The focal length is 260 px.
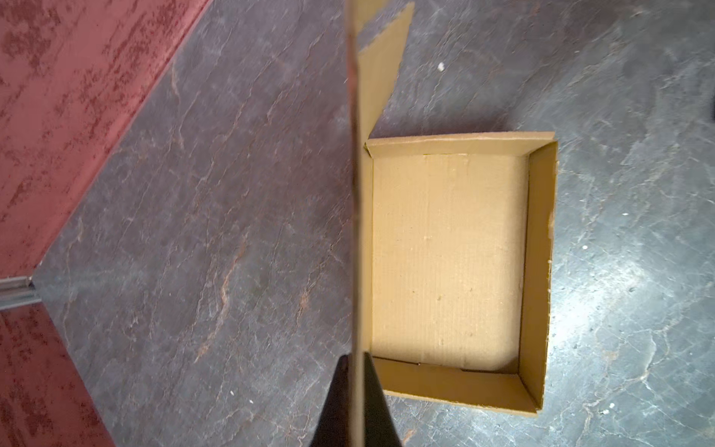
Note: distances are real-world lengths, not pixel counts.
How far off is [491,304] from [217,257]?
31.9 cm

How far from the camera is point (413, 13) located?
0.852 feet

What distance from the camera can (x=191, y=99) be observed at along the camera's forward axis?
0.339 meters

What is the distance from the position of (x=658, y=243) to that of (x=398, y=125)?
0.775ft

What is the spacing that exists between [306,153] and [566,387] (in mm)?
328

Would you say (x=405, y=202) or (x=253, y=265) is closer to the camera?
(x=405, y=202)

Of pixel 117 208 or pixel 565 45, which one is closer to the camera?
pixel 565 45

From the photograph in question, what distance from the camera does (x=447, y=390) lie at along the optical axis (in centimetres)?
22.6

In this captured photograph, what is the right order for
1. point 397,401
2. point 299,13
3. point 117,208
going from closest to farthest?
point 397,401 < point 299,13 < point 117,208

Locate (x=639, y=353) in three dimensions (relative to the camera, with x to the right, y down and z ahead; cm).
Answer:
(23.3, 10.0, 21.5)

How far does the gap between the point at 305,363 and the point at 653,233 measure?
345 millimetres

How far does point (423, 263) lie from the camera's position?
253mm

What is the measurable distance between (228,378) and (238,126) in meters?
0.299

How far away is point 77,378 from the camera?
17.57 inches

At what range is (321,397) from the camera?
29.4 cm

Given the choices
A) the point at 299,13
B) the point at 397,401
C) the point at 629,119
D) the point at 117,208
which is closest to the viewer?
the point at 629,119

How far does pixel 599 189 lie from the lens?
0.221 metres

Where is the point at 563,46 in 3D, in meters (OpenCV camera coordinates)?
(0.181, -0.145, 0.226)

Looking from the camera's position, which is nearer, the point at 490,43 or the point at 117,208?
the point at 490,43

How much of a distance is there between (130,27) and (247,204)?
0.254m

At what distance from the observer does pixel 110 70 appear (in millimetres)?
333

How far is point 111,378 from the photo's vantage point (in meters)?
0.387

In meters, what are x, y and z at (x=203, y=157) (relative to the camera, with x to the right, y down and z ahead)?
(-0.203, -0.081, 0.334)
